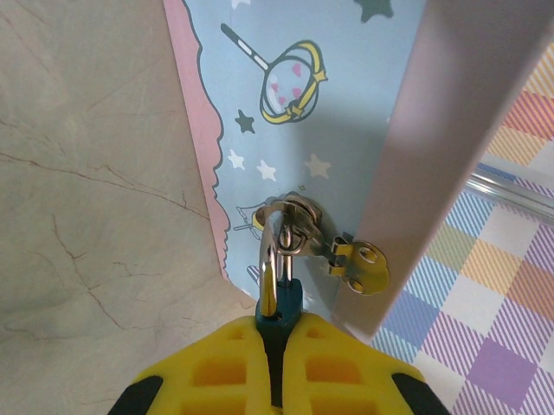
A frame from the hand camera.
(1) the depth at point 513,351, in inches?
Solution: 24.3 inches
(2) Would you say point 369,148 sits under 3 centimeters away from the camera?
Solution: no
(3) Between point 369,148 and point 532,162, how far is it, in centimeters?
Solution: 74.9 centimeters
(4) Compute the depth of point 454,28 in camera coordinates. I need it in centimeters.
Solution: 4.2 centimeters
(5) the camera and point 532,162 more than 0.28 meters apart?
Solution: yes
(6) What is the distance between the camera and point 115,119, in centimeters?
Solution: 8.2 centimeters
